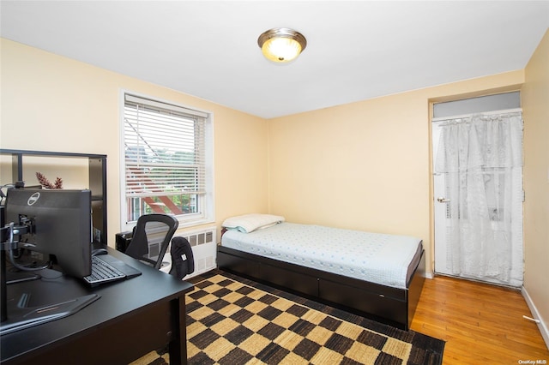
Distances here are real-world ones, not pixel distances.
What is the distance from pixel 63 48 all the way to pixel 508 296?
16.2ft

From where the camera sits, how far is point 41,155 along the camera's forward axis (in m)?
1.84

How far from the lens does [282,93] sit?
3.15 metres

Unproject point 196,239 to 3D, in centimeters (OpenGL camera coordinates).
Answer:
(-104, -76, -318)

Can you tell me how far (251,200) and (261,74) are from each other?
2.15m

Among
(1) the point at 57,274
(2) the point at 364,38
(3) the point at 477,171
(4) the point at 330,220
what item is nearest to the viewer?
(1) the point at 57,274

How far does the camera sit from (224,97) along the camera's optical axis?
10.7ft

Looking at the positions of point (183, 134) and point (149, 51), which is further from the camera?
point (183, 134)

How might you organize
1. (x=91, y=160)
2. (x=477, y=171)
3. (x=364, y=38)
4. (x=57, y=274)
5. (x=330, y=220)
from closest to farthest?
(x=57, y=274) → (x=364, y=38) → (x=91, y=160) → (x=477, y=171) → (x=330, y=220)

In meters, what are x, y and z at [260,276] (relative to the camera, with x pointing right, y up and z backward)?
(-0.17, -1.16, -2.96)

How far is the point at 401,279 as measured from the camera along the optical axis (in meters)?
2.04

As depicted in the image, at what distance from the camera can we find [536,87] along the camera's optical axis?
2.15 meters

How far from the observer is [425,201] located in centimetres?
301

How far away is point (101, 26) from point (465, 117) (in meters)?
3.81

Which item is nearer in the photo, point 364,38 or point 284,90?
point 364,38

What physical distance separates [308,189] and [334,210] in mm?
547

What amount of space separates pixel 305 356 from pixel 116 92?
3.00m

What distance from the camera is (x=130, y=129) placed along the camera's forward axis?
8.87 feet

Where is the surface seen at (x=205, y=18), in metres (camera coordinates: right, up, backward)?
(-0.49, 1.16, -1.69)

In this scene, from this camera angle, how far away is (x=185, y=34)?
187cm

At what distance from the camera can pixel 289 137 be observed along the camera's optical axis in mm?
4211

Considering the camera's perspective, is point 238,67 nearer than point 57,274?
No

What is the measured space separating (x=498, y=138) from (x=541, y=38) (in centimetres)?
109
